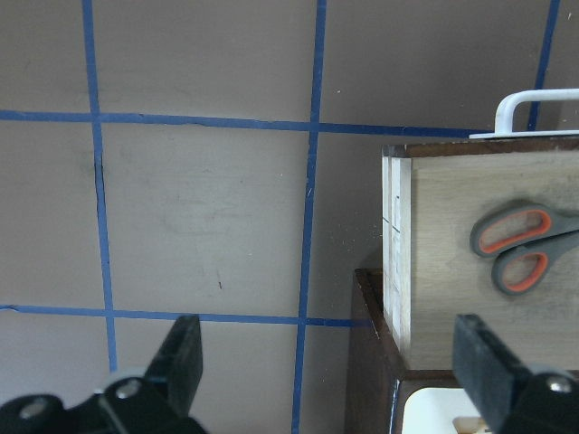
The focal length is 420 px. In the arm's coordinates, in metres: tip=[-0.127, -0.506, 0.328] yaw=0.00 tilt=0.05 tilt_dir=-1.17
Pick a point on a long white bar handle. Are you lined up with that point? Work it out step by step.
Long white bar handle: pixel (505, 110)
Where the gripper would land: (307, 176)
Gap right in the image ≈ 0.145 m
Gap up in the image ≈ 0.070 m
Image right, in the arm's axes = (cos(yaw), sin(yaw)) = (cos(0.00), sin(0.00)) = (1.000, 0.000)
Image up, in the arm's axes = (-sin(yaw), cos(yaw)) = (0.000, 1.000)
Move = gap right × image right + gap up × image up = 0.145 × (1.000, 0.000) + 0.070 × (0.000, 1.000) = (0.145, 0.070) m
Target = tip + move = (-0.127, -0.506) + (0.145, 0.070) = (0.018, -0.436) m
Length of the move = √(0.145² + 0.070²) = 0.161 m
Lined up (within 0.02 m)? 0.161 ≥ 0.02, so no
